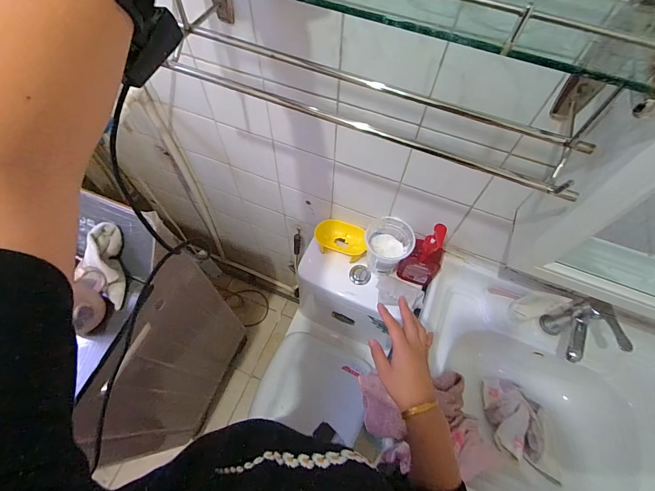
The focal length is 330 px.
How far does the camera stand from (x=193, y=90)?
0.74m

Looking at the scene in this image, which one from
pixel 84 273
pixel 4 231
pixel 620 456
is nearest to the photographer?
pixel 4 231

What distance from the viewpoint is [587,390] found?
78.4 cm

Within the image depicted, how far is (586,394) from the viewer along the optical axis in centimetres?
78.4

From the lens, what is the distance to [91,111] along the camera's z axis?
0.22m

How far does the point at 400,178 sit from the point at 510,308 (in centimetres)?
44.2

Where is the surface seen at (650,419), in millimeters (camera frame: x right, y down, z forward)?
(708, 382, 715)

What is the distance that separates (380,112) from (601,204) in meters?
0.35

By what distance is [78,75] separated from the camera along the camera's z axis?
0.20 m

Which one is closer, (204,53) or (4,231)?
(4,231)

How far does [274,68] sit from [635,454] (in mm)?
1094

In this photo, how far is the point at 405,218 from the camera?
788 mm

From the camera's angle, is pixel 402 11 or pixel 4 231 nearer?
pixel 4 231

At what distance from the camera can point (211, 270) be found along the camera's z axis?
1465 mm

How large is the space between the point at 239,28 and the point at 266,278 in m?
1.21

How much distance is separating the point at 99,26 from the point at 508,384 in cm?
104.0

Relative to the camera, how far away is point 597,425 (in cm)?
76.1

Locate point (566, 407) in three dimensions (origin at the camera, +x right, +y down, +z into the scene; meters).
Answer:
(0.586, 0.397, 0.801)

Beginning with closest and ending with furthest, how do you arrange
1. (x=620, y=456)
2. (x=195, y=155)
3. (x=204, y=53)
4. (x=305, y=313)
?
1. (x=204, y=53)
2. (x=620, y=456)
3. (x=195, y=155)
4. (x=305, y=313)

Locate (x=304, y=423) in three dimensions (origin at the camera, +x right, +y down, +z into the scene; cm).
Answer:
(-7.0, 54.6, 100.0)

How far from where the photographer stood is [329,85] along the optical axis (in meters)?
0.58

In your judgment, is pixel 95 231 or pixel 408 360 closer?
pixel 408 360

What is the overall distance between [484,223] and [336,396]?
690 mm
